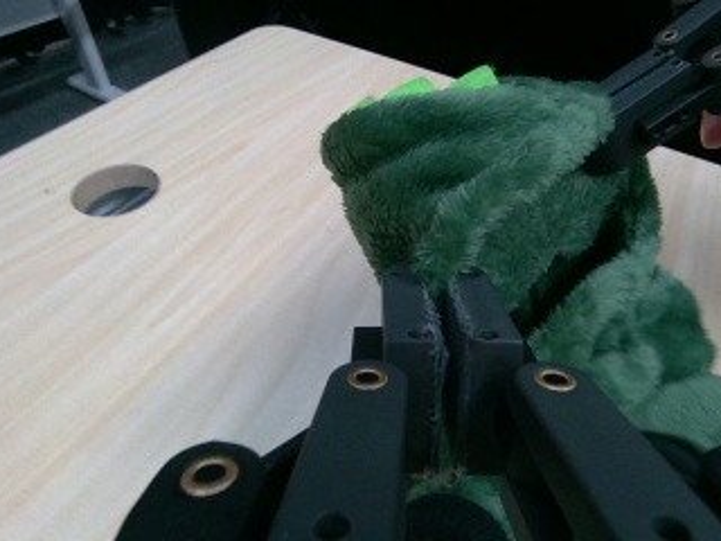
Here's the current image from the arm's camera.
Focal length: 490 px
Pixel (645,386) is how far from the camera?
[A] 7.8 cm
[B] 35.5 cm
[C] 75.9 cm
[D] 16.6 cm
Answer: D
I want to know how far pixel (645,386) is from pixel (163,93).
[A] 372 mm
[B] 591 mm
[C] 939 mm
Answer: A
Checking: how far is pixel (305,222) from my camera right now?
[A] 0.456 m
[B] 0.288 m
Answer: B
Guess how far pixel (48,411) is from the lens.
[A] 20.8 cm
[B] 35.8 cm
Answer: A
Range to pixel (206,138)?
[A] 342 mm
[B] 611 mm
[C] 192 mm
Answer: A
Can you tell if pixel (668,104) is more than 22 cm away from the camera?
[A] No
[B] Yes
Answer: A
